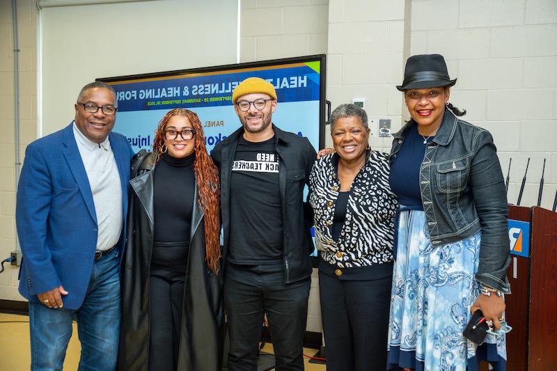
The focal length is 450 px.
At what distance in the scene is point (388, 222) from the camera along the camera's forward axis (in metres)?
2.00

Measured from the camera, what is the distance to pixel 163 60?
13.3ft

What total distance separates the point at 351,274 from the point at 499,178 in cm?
72

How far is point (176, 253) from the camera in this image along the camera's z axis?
220 centimetres

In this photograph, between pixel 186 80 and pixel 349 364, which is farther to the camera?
pixel 186 80

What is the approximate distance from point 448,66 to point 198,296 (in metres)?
2.45

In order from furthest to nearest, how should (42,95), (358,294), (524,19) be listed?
(42,95) → (524,19) → (358,294)

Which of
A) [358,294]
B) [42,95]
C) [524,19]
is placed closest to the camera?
[358,294]

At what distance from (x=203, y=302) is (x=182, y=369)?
347 millimetres

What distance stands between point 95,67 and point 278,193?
2.94 m

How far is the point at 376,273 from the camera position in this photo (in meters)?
1.97

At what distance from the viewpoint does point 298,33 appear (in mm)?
3662

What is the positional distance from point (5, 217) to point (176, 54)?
2.37m

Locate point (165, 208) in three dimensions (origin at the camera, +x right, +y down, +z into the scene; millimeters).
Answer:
(-554, 113, 2207)

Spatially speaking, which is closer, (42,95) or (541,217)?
(541,217)

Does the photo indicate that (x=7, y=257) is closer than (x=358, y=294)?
No

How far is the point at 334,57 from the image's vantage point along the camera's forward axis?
330 cm

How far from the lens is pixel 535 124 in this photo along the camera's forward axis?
3188 mm

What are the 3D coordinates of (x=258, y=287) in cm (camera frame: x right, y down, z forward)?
(-10, 50, 219)

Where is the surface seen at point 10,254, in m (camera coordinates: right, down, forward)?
(-2.66, 0.68, 4.46)

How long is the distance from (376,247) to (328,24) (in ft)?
6.64

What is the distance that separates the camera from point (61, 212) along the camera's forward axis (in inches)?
80.6

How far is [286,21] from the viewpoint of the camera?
3.69 metres
